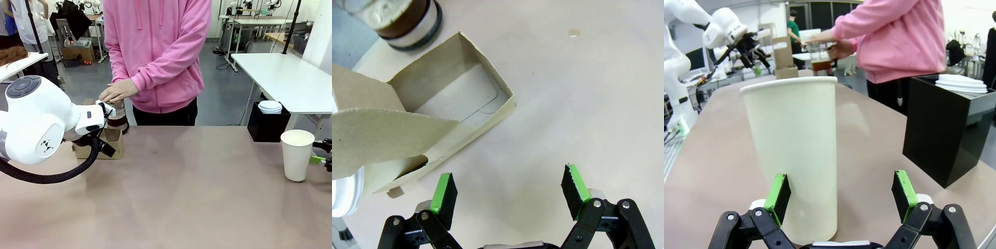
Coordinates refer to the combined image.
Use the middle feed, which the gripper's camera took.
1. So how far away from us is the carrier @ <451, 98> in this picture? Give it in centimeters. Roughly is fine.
Somewhere near 25 cm.
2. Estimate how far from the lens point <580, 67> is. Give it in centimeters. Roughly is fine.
Estimated at 23 cm.
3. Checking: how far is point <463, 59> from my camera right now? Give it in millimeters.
218 mm or so.
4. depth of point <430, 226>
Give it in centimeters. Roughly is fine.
Depth: 8 cm.
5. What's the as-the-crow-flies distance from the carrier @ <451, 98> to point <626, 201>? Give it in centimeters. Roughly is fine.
Straight line: 23 cm.
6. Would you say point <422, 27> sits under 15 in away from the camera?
yes
